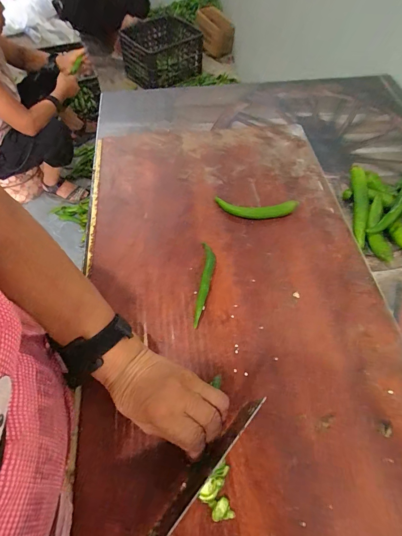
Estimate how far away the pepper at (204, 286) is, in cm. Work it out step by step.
Endpoints: (207, 245), (196, 328)
True size ≈ 11.6 cm
Apparent size = √((207 − 196)² + (328 − 245)²) = 84 px
Focal length ≈ 300 px
Distance = focal length × true size ÷ apparent size = 300 × 11.6 ÷ 84 = 41.4 cm
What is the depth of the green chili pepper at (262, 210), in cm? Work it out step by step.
Endpoints: (215, 202), (298, 206)
True size ≈ 13.4 cm
Apparent size = √((298 − 215)² + (206 − 202)²) = 83 px
Distance = focal length × true size ÷ apparent size = 300 × 13.4 ÷ 83 = 48.4 cm
